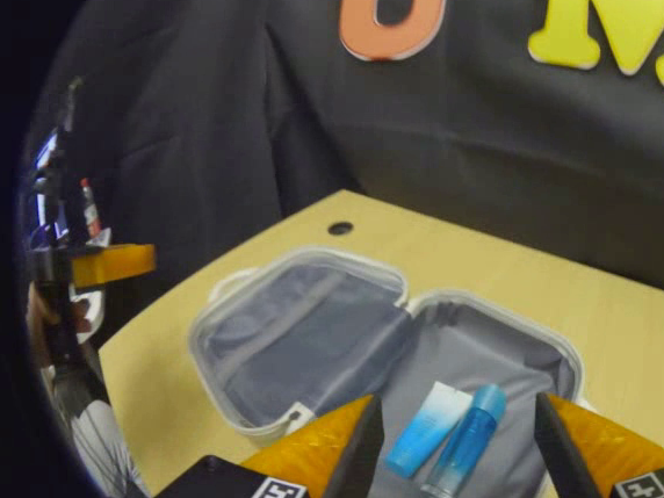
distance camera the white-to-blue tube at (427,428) 29.9 centimetres
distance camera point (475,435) 27.0 centimetres
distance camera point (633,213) 43.1 centimetres
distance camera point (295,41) 57.6 centimetres
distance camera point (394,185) 63.6 centimetres
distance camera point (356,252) 60.7 centimetres
